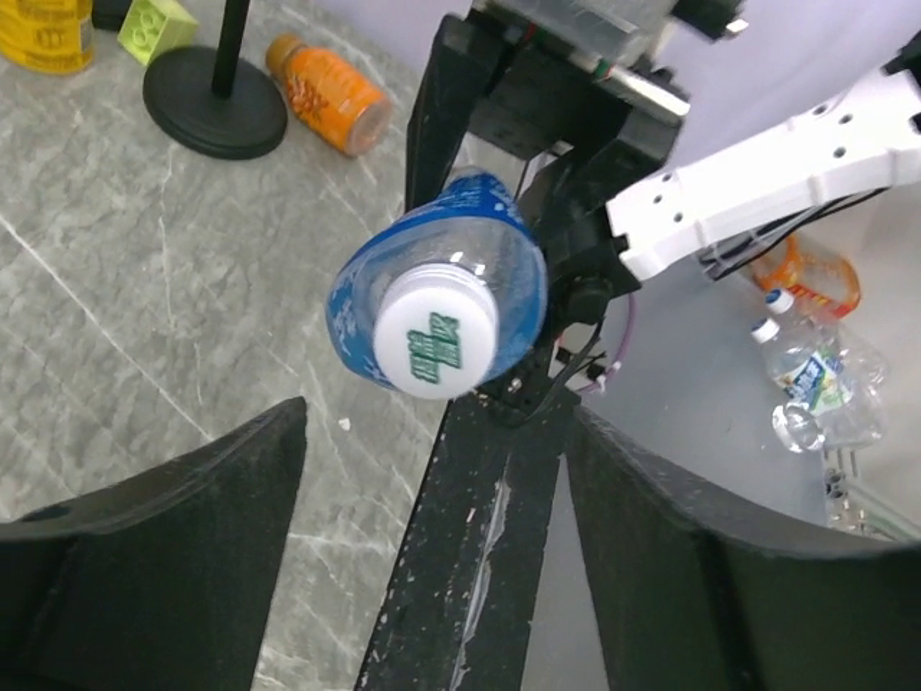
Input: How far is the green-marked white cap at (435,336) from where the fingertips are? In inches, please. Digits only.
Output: 1.1
